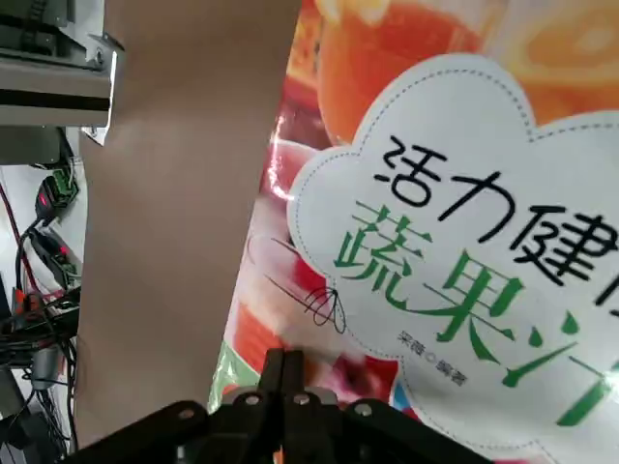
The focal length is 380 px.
distance from camera to the point at (75, 439)? Measure in metres. A rough figure will do.
Answer: 0.52 m
what is distance of the point at (10, 243) to the camera
Measure in metres. A rough figure will do.
Answer: 0.53 m
What's the distance from my viewpoint to the point at (555, 24)? Measure in metres. A rough figure will do.
Answer: 0.09 m
How far does the point at (341, 404) lie from the point of view of this shot? Measure in metres. A rough figure will do.
Answer: 0.14 m
Determine whether the point at (410, 399) is positioned at a distance of less than 0.087 m from the camera.
Answer: no
